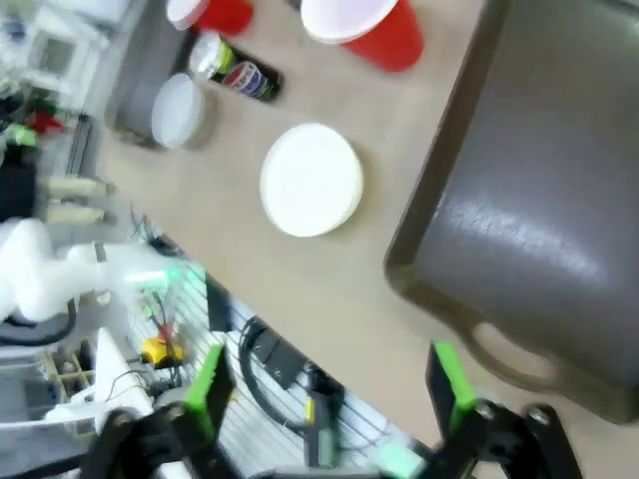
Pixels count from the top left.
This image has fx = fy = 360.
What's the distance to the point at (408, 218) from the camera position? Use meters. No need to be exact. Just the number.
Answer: 0.32
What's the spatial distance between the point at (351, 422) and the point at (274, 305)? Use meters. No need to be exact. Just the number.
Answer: 0.26
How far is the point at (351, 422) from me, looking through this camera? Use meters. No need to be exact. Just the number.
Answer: 0.54
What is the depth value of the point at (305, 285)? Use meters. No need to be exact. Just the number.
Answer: 0.42
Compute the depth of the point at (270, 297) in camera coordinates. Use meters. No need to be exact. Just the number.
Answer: 0.45
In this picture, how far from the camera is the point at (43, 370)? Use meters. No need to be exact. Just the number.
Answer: 2.27
